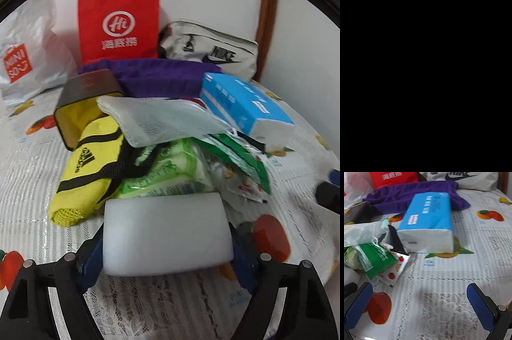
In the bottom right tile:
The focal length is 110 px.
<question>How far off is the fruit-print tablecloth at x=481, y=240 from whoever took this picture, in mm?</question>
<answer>208 mm</answer>
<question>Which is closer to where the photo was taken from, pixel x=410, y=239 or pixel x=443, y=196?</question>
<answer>pixel x=410, y=239</answer>
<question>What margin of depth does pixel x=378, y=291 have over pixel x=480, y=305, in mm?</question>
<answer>84 mm</answer>
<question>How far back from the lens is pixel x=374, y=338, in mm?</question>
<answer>115 mm</answer>
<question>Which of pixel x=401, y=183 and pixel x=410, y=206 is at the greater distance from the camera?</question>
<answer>pixel x=401, y=183</answer>
